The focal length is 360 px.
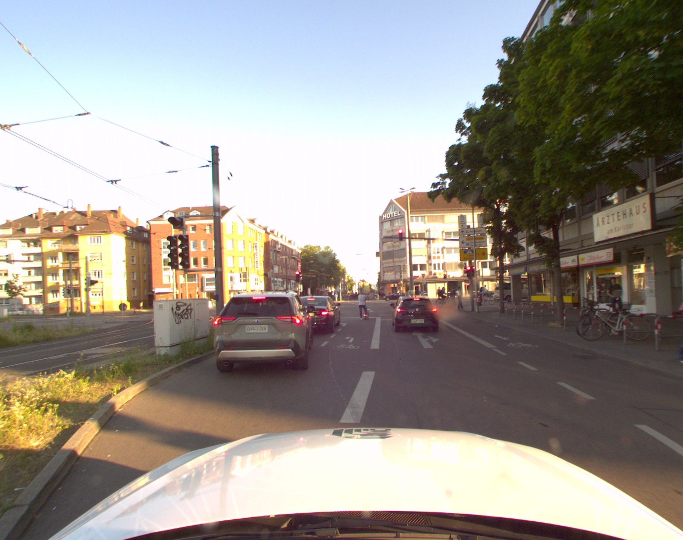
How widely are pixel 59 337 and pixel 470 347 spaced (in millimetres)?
17360

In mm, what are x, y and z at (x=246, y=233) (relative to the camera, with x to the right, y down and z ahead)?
(-18997, -7243, 74746)

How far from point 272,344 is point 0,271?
305ft

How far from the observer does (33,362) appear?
10.0 metres

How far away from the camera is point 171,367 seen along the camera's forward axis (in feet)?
25.5

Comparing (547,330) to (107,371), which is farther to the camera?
(547,330)

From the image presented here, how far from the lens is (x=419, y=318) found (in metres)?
13.6

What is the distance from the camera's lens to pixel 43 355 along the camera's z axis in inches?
445

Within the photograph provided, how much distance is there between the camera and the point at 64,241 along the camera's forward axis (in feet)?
241

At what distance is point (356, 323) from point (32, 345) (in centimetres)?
1337

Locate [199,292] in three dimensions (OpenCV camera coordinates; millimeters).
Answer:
(-27377, 4534, 71114)

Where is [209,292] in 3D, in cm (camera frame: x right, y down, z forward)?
(-2534, 449, 7107)

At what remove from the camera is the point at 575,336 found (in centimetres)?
1074

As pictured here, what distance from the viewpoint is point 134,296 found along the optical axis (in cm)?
7697

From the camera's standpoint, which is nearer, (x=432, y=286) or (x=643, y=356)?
(x=643, y=356)

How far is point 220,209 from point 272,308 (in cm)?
552

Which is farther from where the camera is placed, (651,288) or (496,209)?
(496,209)

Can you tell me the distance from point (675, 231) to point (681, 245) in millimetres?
552

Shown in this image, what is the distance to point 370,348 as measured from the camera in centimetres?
1011

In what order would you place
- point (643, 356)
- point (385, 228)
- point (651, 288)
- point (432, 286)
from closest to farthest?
point (643, 356), point (651, 288), point (432, 286), point (385, 228)

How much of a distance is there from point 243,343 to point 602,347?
858 cm

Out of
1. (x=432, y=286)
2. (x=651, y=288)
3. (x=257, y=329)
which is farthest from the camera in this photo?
(x=432, y=286)

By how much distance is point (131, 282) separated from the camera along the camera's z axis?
75.9m
